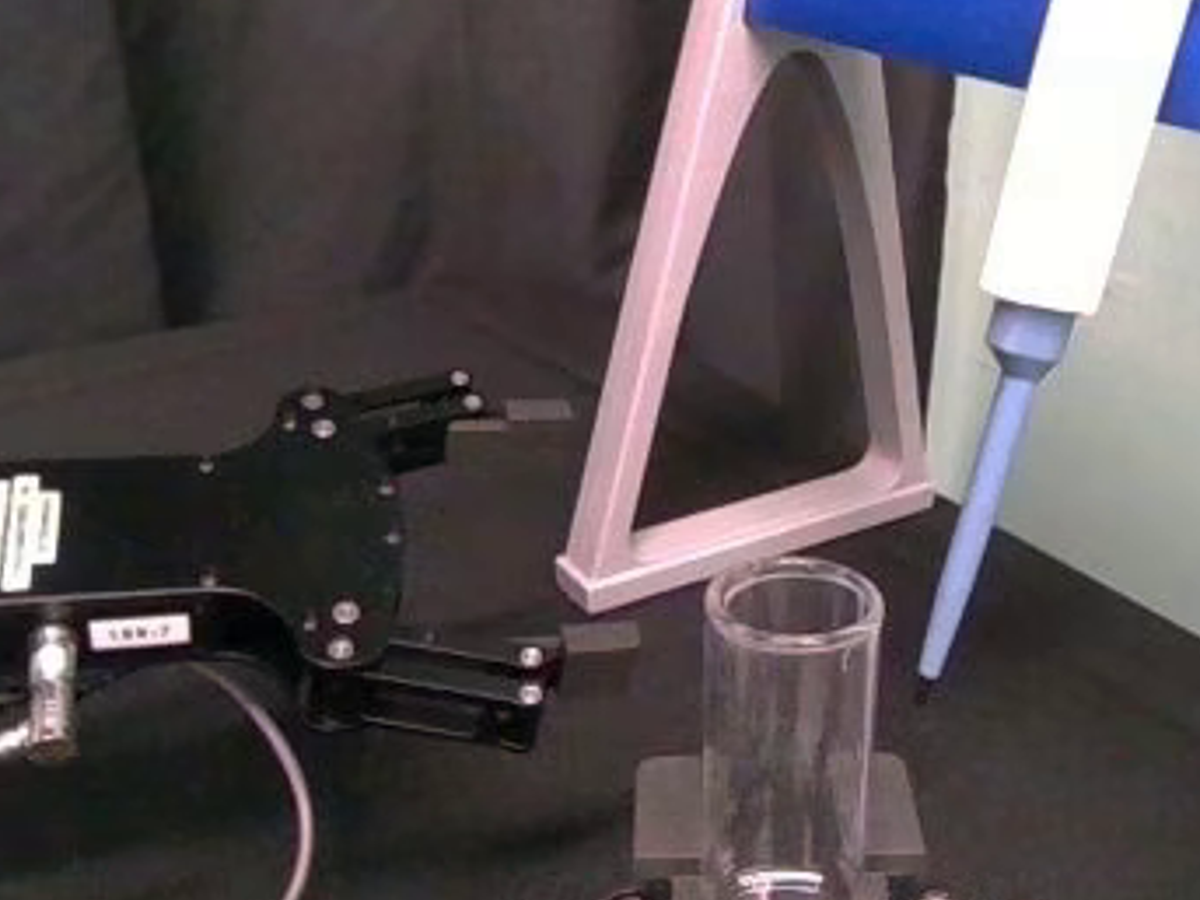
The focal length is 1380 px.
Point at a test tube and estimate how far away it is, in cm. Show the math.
Pixel: (788, 698)
Edge pixels: (706, 816), (864, 820)
Apparent span = √((864 − 706)² + (820 − 816)²) = 158 px
Physical span ≈ 1.6 cm
Distance from the camera = focal length × physical span / apparent span = 1380 × 1.6 / 158 = 14.0 cm
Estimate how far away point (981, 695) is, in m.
0.464
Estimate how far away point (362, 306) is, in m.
0.765
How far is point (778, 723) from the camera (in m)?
0.138
